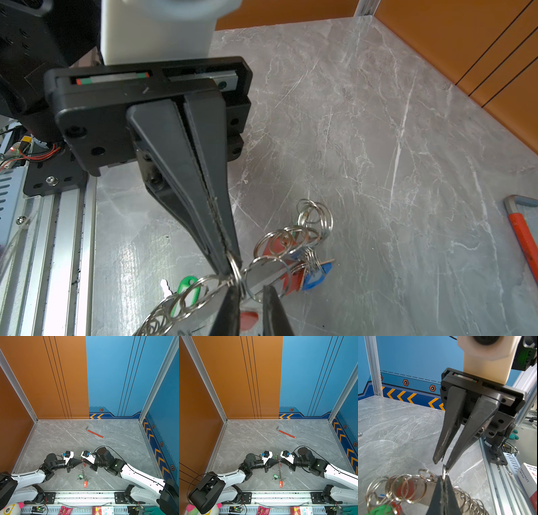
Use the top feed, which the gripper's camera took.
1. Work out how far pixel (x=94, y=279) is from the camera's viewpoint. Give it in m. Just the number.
0.232
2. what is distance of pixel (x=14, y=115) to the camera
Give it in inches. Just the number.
8.9
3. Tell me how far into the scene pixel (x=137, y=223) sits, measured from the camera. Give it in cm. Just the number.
27.0
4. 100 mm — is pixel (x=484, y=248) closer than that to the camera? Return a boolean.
False
